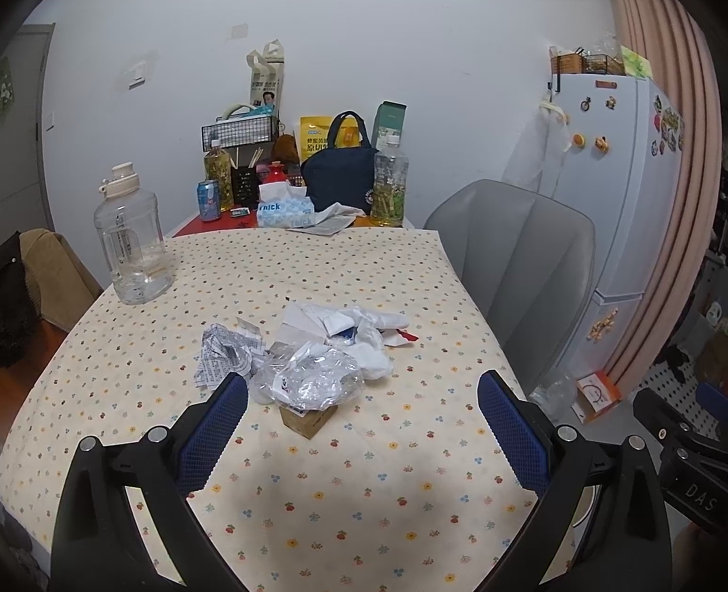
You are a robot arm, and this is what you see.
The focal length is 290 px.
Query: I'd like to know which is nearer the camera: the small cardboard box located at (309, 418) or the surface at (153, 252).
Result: The small cardboard box located at (309, 418).
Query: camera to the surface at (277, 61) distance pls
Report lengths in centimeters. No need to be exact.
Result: 73 centimeters.
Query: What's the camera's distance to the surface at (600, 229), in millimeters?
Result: 781 millimeters.
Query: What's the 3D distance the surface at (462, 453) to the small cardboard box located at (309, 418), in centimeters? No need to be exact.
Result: 14 centimeters.
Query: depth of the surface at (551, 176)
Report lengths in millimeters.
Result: 942 millimeters.
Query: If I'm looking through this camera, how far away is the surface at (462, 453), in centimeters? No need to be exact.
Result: 23 centimeters.
